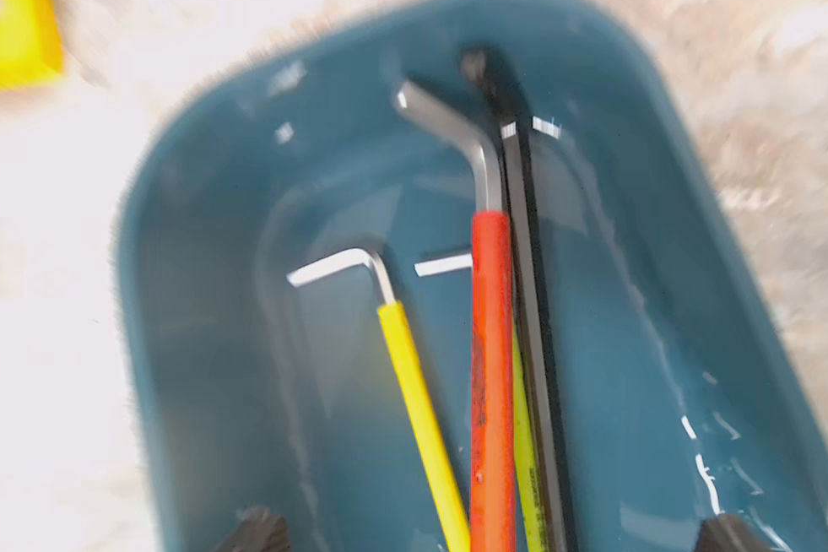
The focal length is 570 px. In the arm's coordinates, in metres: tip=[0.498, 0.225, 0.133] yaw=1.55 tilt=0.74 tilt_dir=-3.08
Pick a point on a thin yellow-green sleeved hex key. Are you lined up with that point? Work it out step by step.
Thin yellow-green sleeved hex key: at (533, 510)
Where the gripper would land if lowered vertically: (517, 454)
Offset right in the image ≈ 0.004 m
Offset up in the image ≈ -0.017 m
Image right, in the arm's axes = (cos(yaw), sin(yaw)) = (cos(1.55), sin(1.55)) = (0.021, 1.000)
Image up, in the arm's axes = (-sin(yaw), cos(yaw)) = (-1.000, 0.021)
Move = offset right × image right + offset up × image up = 0.004 × (0.021, 1.000) + (-0.017) × (-1.000, 0.021) = (0.017, 0.004) m
Goal = tip + move = (0.498, 0.225) + (0.017, 0.004) = (0.515, 0.229) m
Length of the move = √(0.017² + 0.004²) = 0.017 m
Lined up (within 0.02 m)? 0.017 < 0.02, so yes
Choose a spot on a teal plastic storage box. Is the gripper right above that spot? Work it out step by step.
Teal plastic storage box: at (169, 239)
Where the gripper would land if lowered vertically: (517, 454)
Offset right in the image ≈ -0.105 m
Offset up in the image ≈ 0.061 m
Image right, in the arm's axes = (cos(yaw), sin(yaw)) = (cos(1.55), sin(1.55)) = (0.021, 1.000)
Image up, in the arm's axes = (-sin(yaw), cos(yaw)) = (-1.000, 0.021)
Move = offset right × image right + offset up × image up = -0.105 × (0.021, 1.000) + 0.061 × (-1.000, 0.021) = (-0.063, -0.104) m
Goal = tip + move = (0.498, 0.225) + (-0.063, -0.104) = (0.435, 0.121) m
Length of the move = √((-0.063)² + (-0.104)²) = 0.122 m
Lined up (within 0.02 m)? 0.122 ≥ 0.02, so no
